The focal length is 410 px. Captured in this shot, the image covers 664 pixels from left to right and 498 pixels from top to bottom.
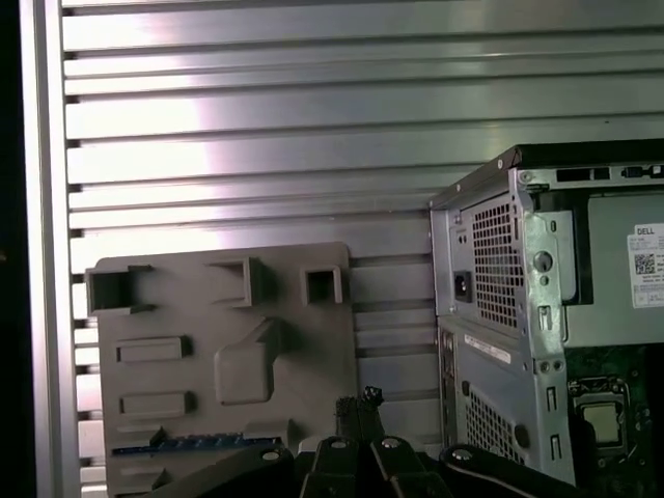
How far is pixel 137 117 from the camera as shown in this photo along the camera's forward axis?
36.3 cm

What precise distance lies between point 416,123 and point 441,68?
2.22 inches

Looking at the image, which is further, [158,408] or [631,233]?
[158,408]

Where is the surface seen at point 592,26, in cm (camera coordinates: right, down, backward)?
(24.2, -21.1, -37.5)

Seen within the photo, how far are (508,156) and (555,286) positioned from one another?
0.067 meters

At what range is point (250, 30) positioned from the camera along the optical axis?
367 millimetres

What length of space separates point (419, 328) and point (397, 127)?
0.591 feet

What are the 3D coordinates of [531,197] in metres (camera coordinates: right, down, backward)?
(0.097, -0.027, -0.197)

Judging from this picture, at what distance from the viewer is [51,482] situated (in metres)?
0.350

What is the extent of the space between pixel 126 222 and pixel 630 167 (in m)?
0.364

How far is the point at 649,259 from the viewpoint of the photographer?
0.208 m

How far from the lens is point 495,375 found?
0.772 ft

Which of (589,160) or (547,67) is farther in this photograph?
(547,67)

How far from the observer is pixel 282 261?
35.5cm

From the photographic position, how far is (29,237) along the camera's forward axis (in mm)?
356

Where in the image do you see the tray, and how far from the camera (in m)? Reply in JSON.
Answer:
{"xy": [208, 310], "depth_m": 0.351}

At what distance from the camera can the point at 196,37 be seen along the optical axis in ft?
1.202

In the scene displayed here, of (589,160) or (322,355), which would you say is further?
(322,355)
